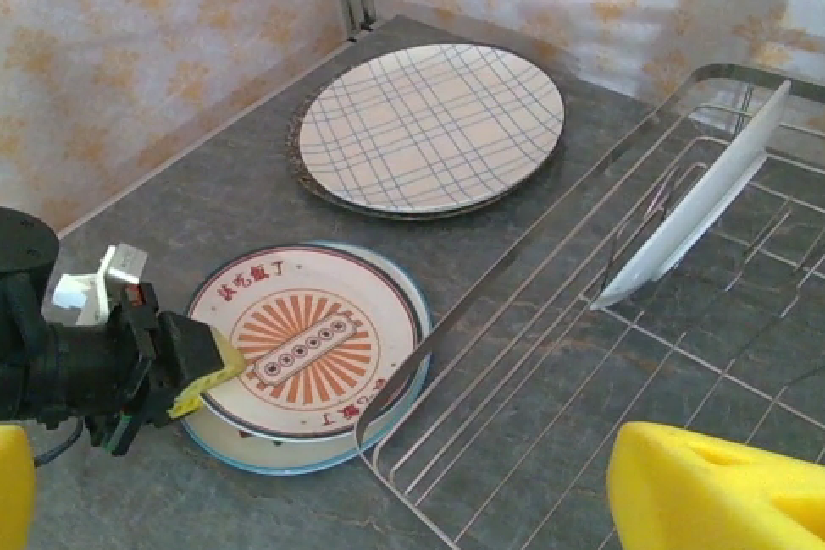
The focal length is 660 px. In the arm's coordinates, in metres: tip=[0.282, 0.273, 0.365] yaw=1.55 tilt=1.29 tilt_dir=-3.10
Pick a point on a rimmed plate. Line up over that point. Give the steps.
Rimmed plate: at (324, 327)
Going straight down, the gripper lands: below the image
Gap right in the image ≈ -0.068 m
Gap up in the image ≈ 0.269 m
Image right, in the arm's axes = (cos(yaw), sin(yaw)) = (cos(1.55), sin(1.55)) = (0.021, 1.000)
Image up, in the arm's axes = (-sin(yaw), cos(yaw)) = (-1.000, 0.021)
Move = gap right * image right + gap up * image up = -0.068 * (0.021, 1.000) + 0.269 * (-1.000, 0.021) = (-0.270, -0.062) m
New position = tip + move = (0.282, 0.273) + (-0.270, -0.062) = (0.012, 0.211) m
Distance to move = sqrt((-0.270)^2 + (-0.062)^2) = 0.277 m
Lined up before the move (within 0.02 m)? 0.277 >= 0.02, so no
